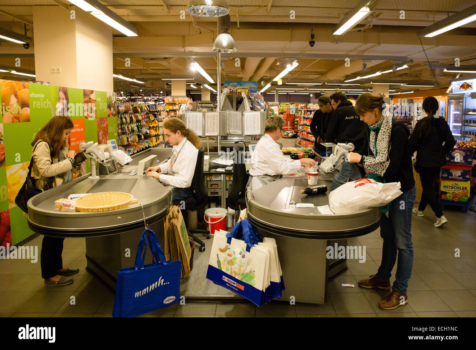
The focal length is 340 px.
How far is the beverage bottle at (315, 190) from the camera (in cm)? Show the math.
Opposite edges: (300, 192), (327, 188)
Physical size ≈ 25.4 cm
Size in the image = √((327 − 300)² + (192 − 188)²) = 27 px
Distance = focal length × physical size ÷ size in the image = 340 × 25.4 ÷ 27 = 319.9 cm
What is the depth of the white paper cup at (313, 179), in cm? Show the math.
Opposite edges: (312, 170), (312, 185)
Physical size ≈ 15.0 cm
Size in the image = 185 − 170 = 15 px
Distance = focal length × physical size ÷ size in the image = 340 × 15.0 ÷ 15 = 340.0 cm
